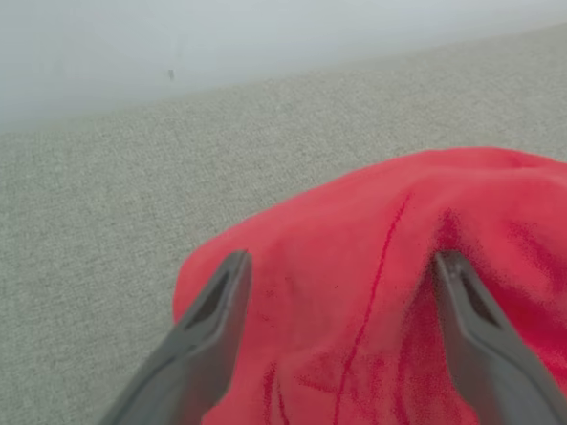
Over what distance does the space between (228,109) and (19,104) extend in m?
0.22

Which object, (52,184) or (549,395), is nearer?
(549,395)

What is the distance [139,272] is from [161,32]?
0.27 meters

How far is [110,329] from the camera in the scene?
0.20 metres

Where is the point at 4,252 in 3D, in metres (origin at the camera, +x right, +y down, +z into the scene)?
(-0.124, 0.018, 0.221)

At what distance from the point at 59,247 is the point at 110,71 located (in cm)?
24.4

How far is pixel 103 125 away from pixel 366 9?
1.016ft

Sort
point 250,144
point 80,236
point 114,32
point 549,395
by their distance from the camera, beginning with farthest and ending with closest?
1. point 114,32
2. point 250,144
3. point 80,236
4. point 549,395

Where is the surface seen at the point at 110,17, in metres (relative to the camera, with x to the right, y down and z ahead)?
(-0.136, -0.154, 0.384)

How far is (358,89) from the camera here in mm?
308

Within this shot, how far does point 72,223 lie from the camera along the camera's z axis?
9.09 inches

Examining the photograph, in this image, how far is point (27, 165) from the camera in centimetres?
26.0

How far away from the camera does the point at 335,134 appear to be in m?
0.28

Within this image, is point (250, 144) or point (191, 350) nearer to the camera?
point (191, 350)

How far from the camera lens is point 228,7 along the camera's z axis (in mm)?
415

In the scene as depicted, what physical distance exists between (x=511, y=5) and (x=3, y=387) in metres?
0.62

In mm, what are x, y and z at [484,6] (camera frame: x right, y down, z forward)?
(236, -245, 531)

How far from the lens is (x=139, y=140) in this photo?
0.892ft

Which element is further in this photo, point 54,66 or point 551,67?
point 54,66

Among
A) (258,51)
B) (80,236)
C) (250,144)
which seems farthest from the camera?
(258,51)

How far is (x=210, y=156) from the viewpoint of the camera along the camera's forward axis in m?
0.26

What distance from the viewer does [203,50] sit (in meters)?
0.44

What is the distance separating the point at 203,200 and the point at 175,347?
0.537 feet
